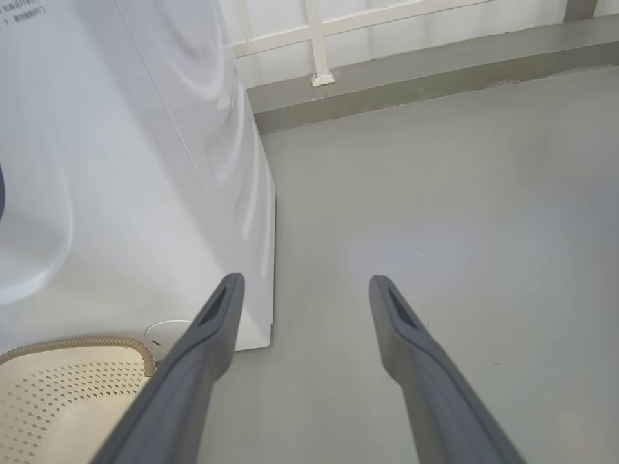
Operator: Quick one: depth of pixel x=601, y=428?
Robot: 0.33 m
Operator: From the camera, how far is pixel x=429, y=124?
Robot: 0.85 m
Operator: depth from camera for pixel x=480, y=323
Robot: 0.44 m
Operator: Pixel x=440, y=325 is it farther from camera than pixel x=270, y=182?
Robot: No
Operator: Could you work out the distance between pixel x=270, y=182 and pixel x=480, y=323?
Robot: 0.46 m
Operator: Pixel x=35, y=439 — depth?
Robot: 0.42 m
